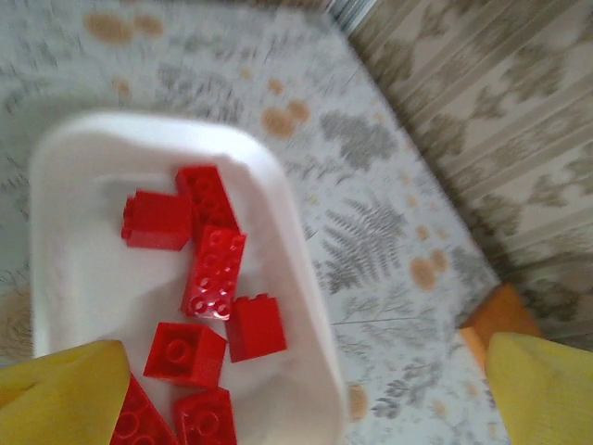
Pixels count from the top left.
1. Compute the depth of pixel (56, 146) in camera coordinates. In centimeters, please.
~20.4 centimeters
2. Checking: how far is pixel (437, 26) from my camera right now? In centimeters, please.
~50.1 centimeters
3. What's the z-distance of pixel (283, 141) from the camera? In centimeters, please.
~39.1 centimeters
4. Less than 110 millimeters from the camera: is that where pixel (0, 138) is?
nope
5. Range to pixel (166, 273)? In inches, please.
~10.4 inches
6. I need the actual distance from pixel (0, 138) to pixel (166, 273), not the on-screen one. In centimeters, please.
~14.6 centimeters
